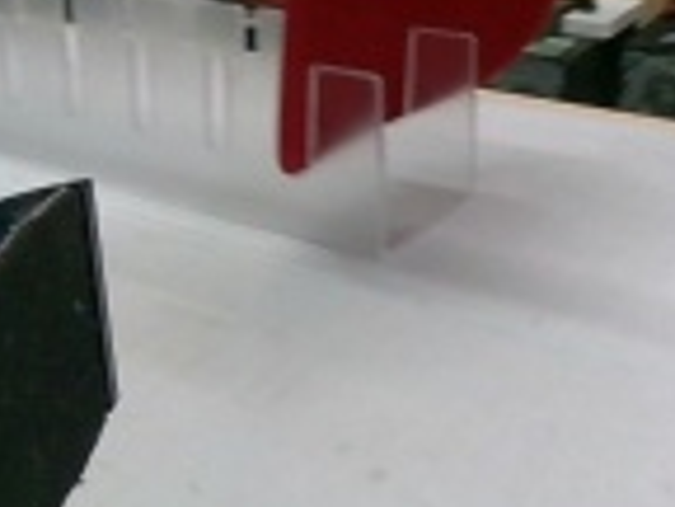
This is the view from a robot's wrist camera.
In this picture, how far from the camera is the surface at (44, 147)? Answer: Approx. 0.452 m.
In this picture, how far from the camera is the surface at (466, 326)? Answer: Approx. 0.315 m.
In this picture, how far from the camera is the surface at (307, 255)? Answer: Approx. 0.364 m.
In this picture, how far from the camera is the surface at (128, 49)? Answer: Approx. 0.396 m.
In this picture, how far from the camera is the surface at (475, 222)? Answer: Approx. 0.379 m.
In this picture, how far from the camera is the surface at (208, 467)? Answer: Approx. 0.261 m.
